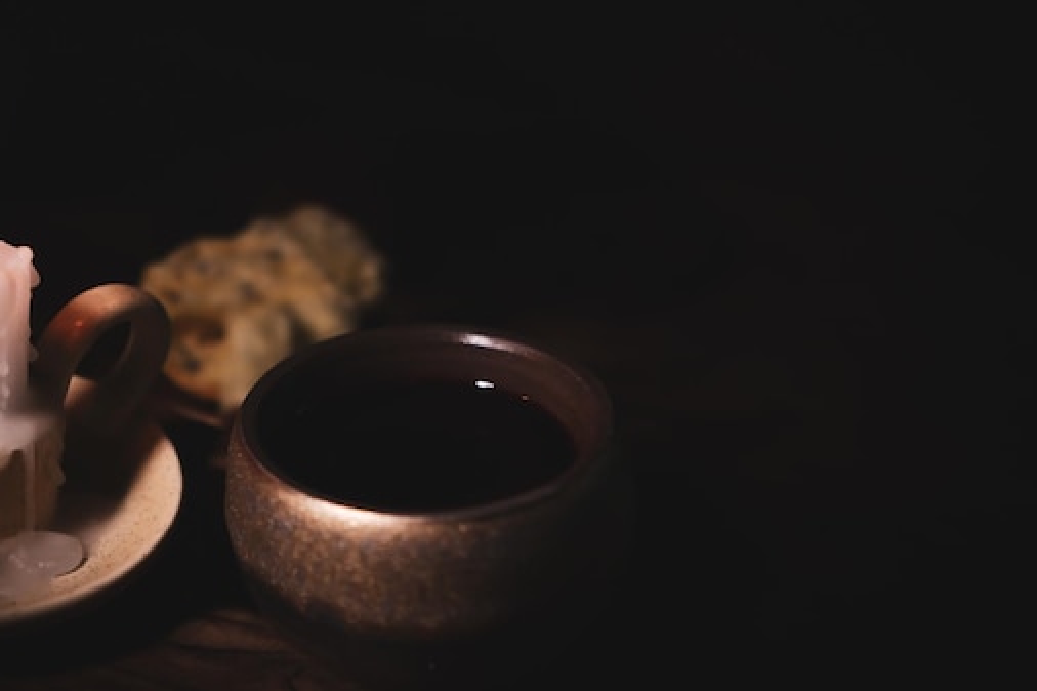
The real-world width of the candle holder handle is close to 2 cm.
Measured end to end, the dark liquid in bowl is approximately 5 cm.
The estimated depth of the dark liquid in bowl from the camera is 36 cm.
